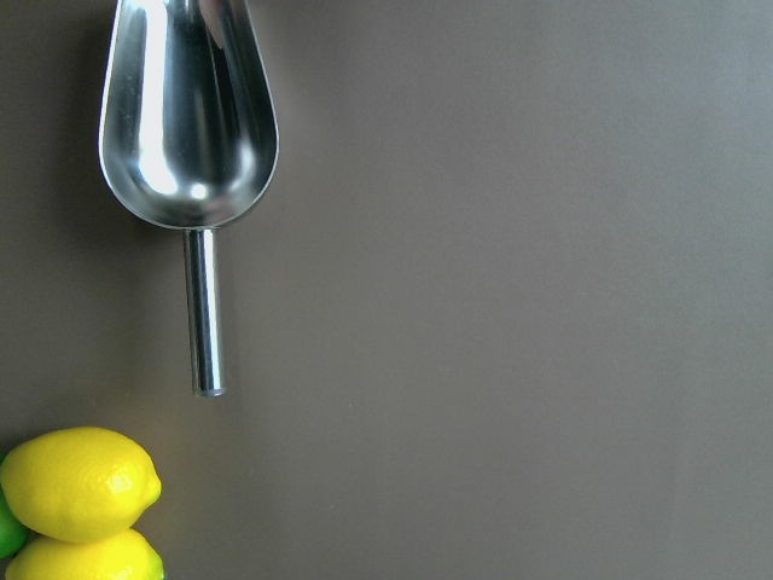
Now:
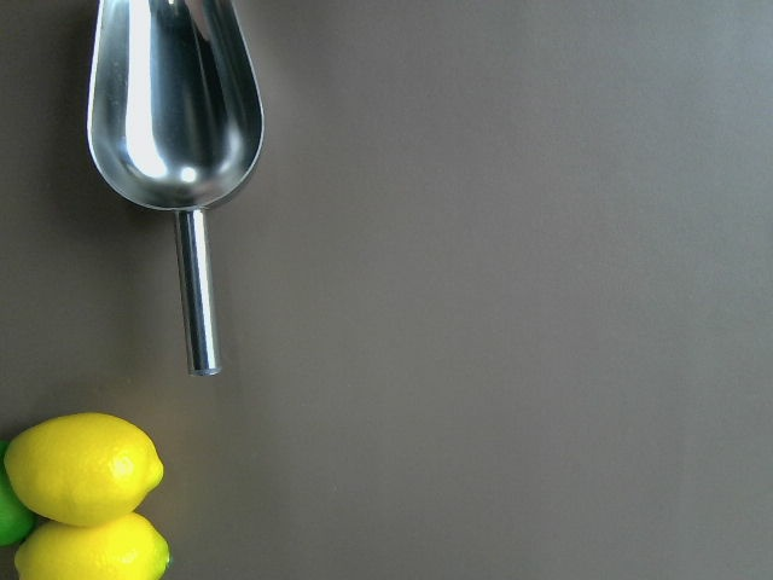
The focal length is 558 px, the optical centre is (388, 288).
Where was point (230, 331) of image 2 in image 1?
[233, 348]
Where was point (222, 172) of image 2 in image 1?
[234, 189]
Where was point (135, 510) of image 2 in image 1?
[132, 527]
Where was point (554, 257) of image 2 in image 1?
[561, 285]
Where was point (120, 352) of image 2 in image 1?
[120, 365]
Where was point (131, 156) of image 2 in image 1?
[141, 172]
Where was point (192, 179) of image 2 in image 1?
[202, 196]
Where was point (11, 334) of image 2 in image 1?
[9, 344]
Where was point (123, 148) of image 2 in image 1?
[134, 163]
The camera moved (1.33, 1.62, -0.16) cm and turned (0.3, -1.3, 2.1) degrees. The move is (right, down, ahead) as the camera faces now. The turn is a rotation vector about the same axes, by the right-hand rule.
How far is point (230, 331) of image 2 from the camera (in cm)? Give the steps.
Same point in image 1: (233, 348)
Lens distortion: small
Without the rotation = (233, 348) rotated by (-0.3, 1.3, -2.1) degrees = (249, 356)
Disparity in y = 356 − 331 = 25 px
Pixels from centre = 356 − 288 = 68 px
Depth = (focal length × move down − pixels from centre × move ahead) ÷ disparity = (558 × 1.62 − 68 × (-0.16)) ÷ 25 = (903.96 − (-10.88)) ÷ 25 = 914.84 ÷ 25 = 36.6 cm
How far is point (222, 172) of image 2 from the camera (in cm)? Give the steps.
Same point in image 1: (234, 189)
Lens distortion: small
Without the rotation = (234, 189) rotated by (-0.3, 1.3, -2.1) degrees = (244, 198)
Disparity in y = 198 − 172 = 26 px
Pixels from centre = 198 − 288 = -90 px
Depth = (focal length × move down − pixels from centre × move ahead) ÷ disparity = (558 × 1.62 − (-90) × (-0.16)) ÷ 26 = (903.96 − 14.4) ÷ 26 = 889.56 ÷ 26 = 34.2 cm
